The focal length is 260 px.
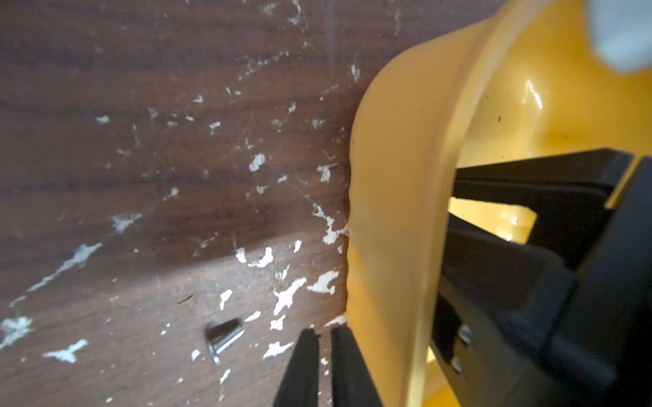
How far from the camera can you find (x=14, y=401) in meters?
0.097

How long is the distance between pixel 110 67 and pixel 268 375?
0.147 m

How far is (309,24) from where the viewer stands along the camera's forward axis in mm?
100

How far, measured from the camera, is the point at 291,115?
108 millimetres

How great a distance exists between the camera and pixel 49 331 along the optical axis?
0.311ft

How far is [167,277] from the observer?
107 millimetres

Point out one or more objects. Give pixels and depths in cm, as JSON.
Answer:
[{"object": "lone screw", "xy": [226, 340], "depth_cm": 12.3}]

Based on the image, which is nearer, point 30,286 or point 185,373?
point 30,286

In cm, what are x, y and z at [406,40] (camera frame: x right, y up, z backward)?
(3.7, 7.0, -11.9)

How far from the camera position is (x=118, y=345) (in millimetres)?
107

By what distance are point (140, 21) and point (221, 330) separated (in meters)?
0.118

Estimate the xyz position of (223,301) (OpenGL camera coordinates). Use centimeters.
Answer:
(-4.6, -4.1, -12.1)

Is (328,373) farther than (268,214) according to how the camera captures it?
Yes

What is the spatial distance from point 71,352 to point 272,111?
11.5cm

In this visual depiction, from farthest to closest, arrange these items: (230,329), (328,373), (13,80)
1. (328,373)
2. (230,329)
3. (13,80)

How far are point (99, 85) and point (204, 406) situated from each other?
14.0cm

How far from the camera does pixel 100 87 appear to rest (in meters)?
0.080

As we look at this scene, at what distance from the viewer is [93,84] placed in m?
0.079
